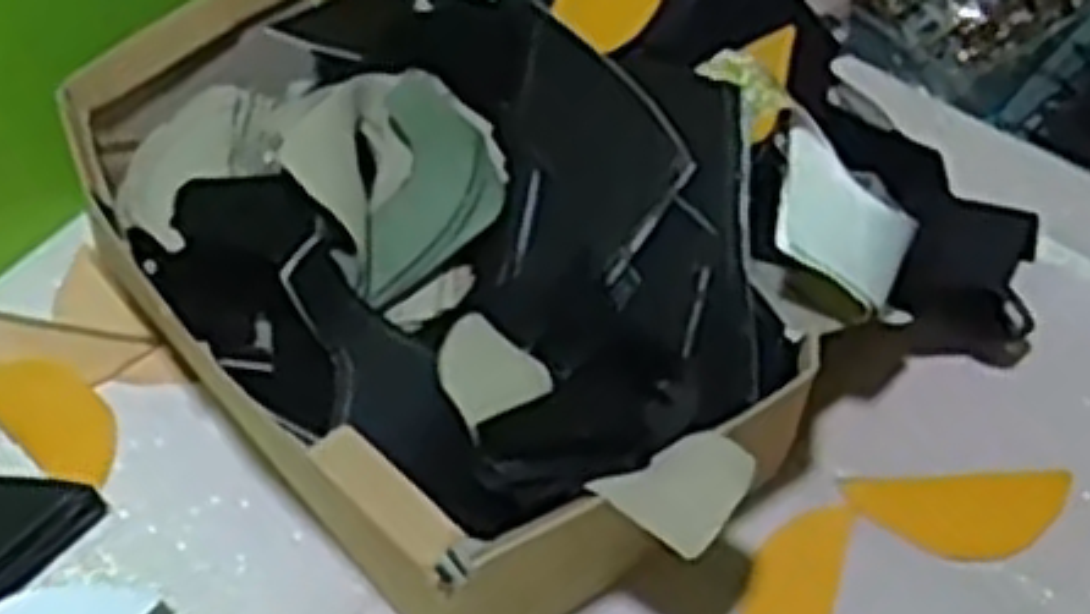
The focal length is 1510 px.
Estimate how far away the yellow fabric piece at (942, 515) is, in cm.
69.8
